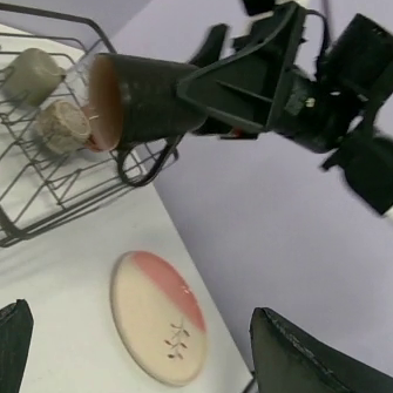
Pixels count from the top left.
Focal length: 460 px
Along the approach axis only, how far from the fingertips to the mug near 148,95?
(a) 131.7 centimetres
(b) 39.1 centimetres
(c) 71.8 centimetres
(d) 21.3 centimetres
d

